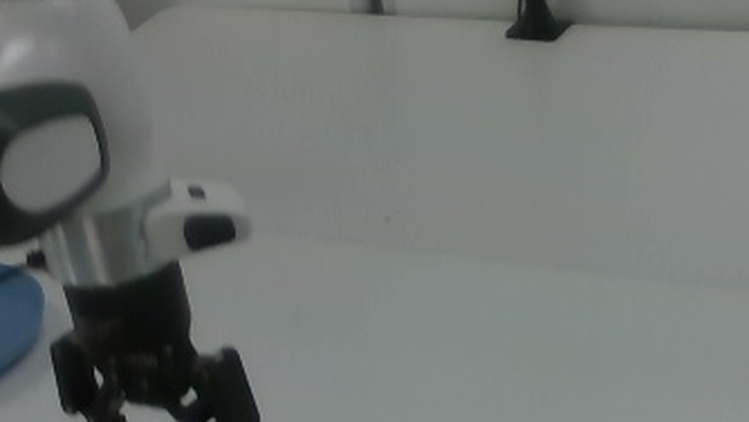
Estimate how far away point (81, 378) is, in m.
0.942
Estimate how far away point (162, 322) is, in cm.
86.2
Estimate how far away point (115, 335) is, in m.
0.854
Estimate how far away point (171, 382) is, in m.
0.885
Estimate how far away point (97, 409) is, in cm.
93.4
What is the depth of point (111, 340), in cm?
85.6
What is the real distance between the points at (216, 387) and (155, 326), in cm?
5.4
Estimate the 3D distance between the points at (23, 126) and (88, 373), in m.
0.267
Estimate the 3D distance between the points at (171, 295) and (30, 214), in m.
0.150
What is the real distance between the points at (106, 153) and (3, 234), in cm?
9.1
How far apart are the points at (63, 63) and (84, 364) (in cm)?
24.4
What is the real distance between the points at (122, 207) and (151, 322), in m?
0.081
